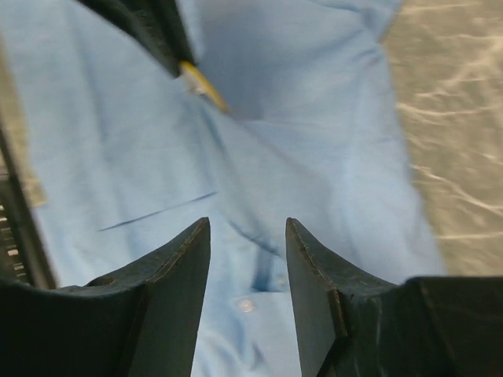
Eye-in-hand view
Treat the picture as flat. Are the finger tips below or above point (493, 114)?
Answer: Below
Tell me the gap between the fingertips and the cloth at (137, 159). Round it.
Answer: Approx. 17 centimetres
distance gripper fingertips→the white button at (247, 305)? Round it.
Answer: Approx. 12 centimetres
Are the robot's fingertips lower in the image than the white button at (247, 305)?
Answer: No
